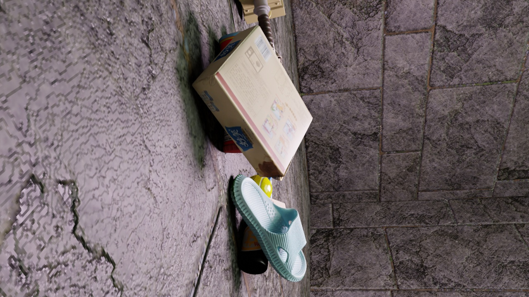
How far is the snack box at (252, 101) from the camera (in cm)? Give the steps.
Edges: (218, 54), (294, 156)
Physical size: about 21.4 cm
Size in pixels = sqrt((294 - 218)^2 + (156 - 54)^2) = 127 px
Focal length: about 380 px
Distance from the camera = focal length * physical size / size in pixels = 380 * 21.4 / 127 = 64.0 cm
